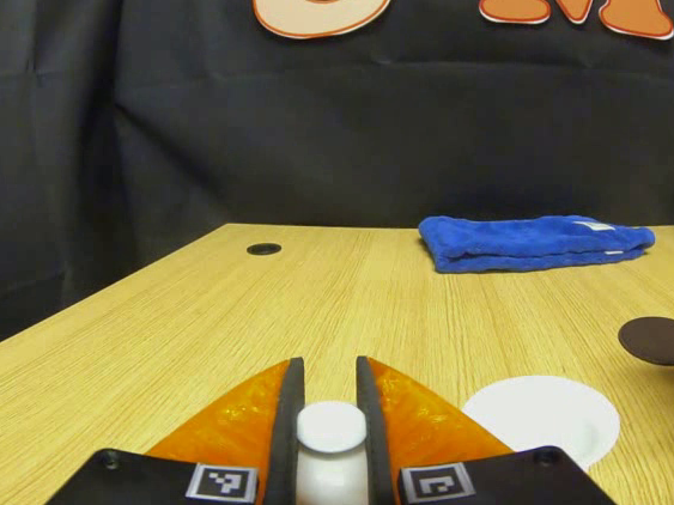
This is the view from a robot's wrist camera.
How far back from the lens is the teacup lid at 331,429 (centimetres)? Around 10.3 cm.
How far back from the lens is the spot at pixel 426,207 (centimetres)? Around 68.5 cm.
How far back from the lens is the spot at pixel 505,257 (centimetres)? Around 50.2 cm.
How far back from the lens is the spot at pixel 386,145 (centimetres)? Around 65.7 cm.
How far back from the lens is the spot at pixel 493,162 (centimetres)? Around 61.3 cm.
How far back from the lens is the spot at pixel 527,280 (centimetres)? Around 47.8 cm.
